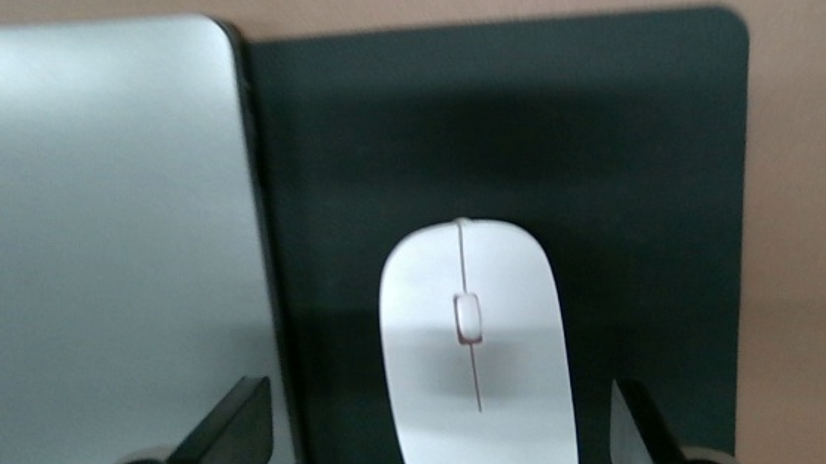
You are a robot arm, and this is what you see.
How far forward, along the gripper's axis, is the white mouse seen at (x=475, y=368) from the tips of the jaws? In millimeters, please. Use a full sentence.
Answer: In the pointing direction, the distance still to close between the jaws and the white mouse seen at (x=475, y=368) is 26 millimeters.
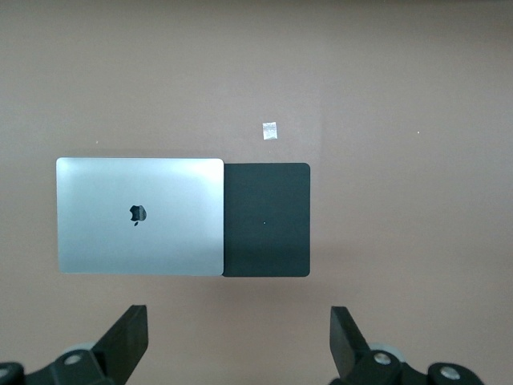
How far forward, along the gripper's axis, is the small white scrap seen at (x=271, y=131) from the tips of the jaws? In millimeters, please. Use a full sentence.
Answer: In the pointing direction, the distance still to close between the jaws and the small white scrap seen at (x=271, y=131) is 400 millimeters.
